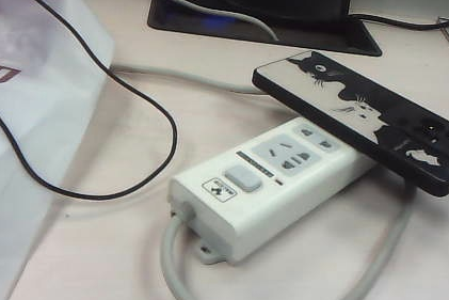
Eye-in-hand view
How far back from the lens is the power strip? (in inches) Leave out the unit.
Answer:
10.8
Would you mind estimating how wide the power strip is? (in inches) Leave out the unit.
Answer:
2.3
